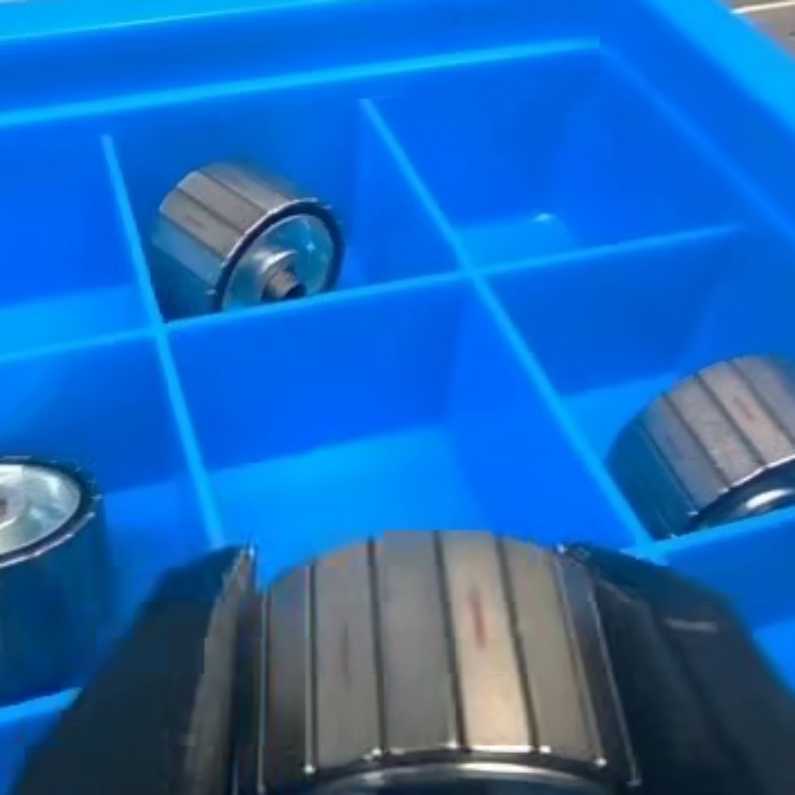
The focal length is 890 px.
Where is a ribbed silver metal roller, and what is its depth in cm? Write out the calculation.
Position in the image: (434, 764)
Endpoints: (241, 746), (627, 746)
Span in pixels = 627 − 241 = 386 px
Real span ≈ 3.3 cm
Depth = focal length × real span / span in pixels = 890 × 3.3 / 386 = 7.6 cm
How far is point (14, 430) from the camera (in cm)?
13.7
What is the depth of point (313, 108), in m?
0.17
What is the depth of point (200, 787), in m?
0.07
